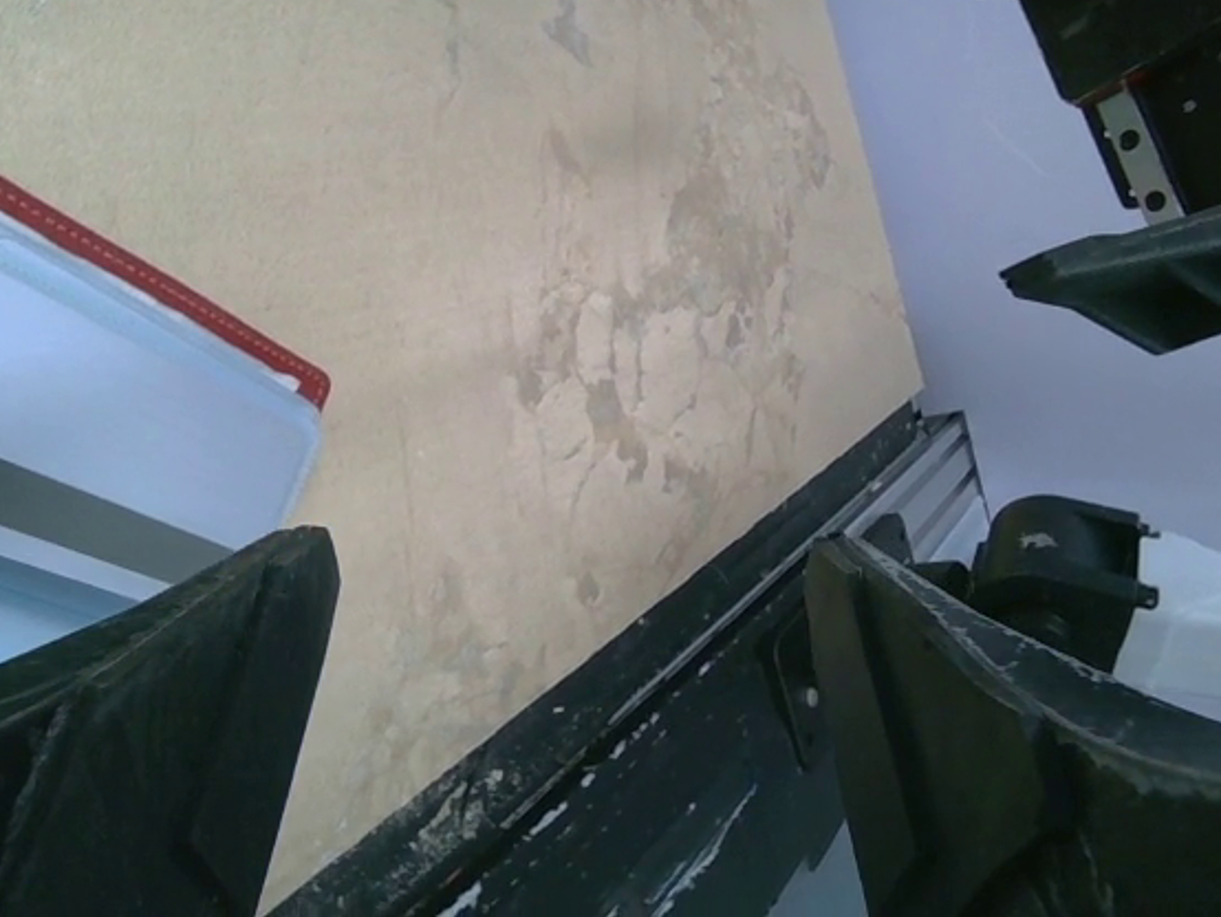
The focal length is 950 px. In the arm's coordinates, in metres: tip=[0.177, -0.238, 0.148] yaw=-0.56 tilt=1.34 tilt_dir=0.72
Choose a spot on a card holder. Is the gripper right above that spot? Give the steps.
Card holder: at (56, 444)
Where the gripper would land: (136, 622)
Offset right in the image ≈ -0.033 m
Offset up in the image ≈ 0.034 m
Image right, in the arm's axes = (cos(yaw), sin(yaw)) = (cos(-0.56), sin(-0.56)) = (0.847, -0.531)
Image up, in the arm's axes = (-sin(yaw), cos(yaw)) = (0.531, 0.847)
Move = offset right × image right + offset up × image up = -0.033 × (0.847, -0.531) + 0.034 × (0.531, 0.847) = (-0.010, 0.046) m
Target = tip + move = (0.177, -0.238) + (-0.010, 0.046) = (0.167, -0.192) m
Distance to move = √((-0.010)² + 0.046²) = 0.047 m
Lined up (within 0.02 m)? 0.047 ≥ 0.02, so no
